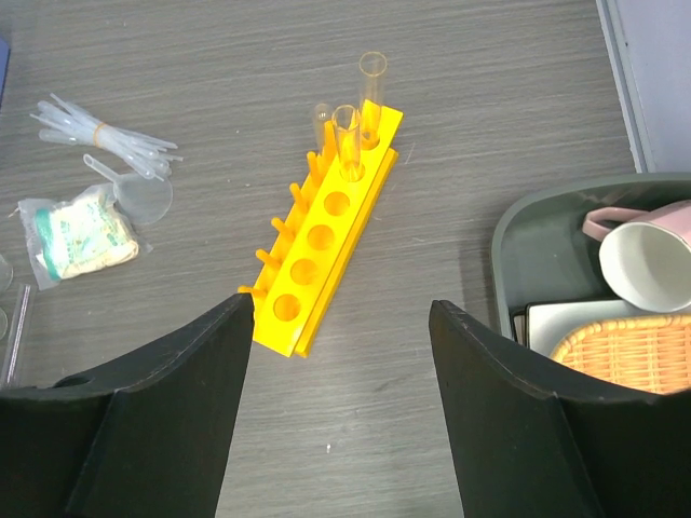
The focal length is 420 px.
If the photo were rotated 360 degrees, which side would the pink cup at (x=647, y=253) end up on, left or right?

Right

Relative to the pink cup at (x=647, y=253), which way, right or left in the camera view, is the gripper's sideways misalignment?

Left

